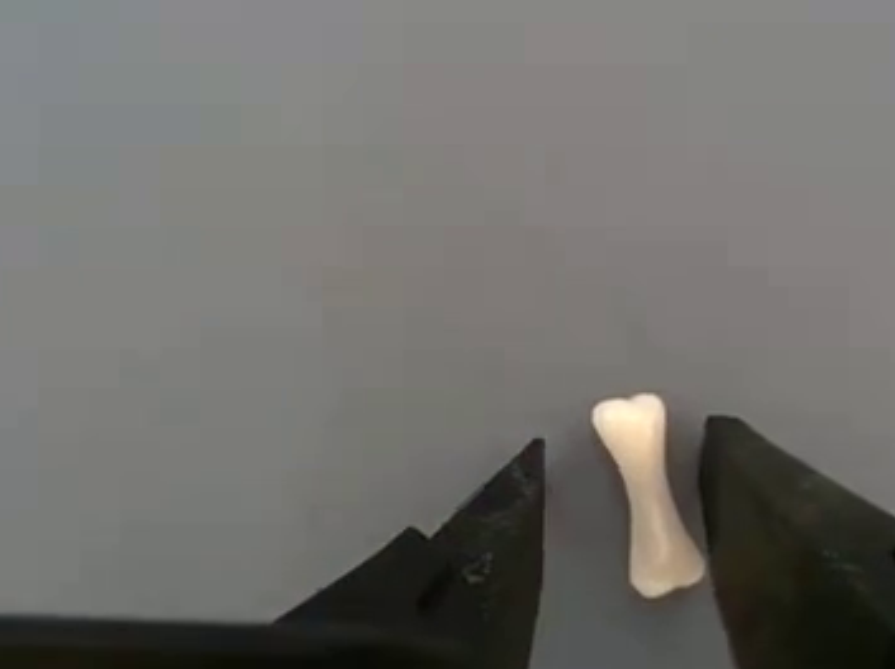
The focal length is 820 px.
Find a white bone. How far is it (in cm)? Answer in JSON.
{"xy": [630, 419], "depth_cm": 10.2}
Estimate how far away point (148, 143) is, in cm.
11.1
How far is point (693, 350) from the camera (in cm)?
10.8
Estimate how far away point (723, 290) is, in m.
0.109
